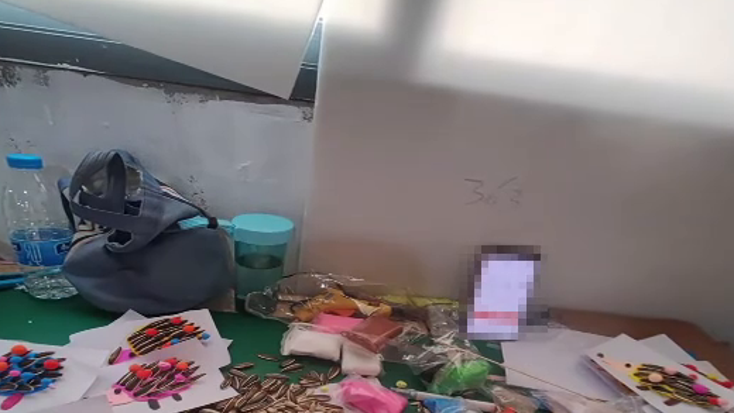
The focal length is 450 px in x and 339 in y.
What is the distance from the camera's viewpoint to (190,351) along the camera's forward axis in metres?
0.44

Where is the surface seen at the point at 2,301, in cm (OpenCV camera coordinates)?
(-48.0, 16.2, 54.7)

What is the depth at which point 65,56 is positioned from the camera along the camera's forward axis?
0.52 metres

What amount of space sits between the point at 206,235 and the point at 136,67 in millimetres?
234

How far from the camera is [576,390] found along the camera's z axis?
46.5 cm

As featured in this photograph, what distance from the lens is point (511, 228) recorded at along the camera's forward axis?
59.4 centimetres

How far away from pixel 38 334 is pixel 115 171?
28.3 centimetres

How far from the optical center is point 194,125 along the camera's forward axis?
55.7 centimetres

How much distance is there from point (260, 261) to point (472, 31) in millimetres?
380

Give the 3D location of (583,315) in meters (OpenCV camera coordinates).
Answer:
(0.314, 0.210, 0.634)

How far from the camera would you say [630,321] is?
0.63m

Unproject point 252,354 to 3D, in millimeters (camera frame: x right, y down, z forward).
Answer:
(-133, 225, 476)

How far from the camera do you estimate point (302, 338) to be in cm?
49.6

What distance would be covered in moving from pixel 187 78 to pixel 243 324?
37.5 cm

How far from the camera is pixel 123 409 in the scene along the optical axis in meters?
0.35

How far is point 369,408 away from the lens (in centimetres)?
41.1

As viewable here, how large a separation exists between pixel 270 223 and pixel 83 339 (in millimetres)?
265
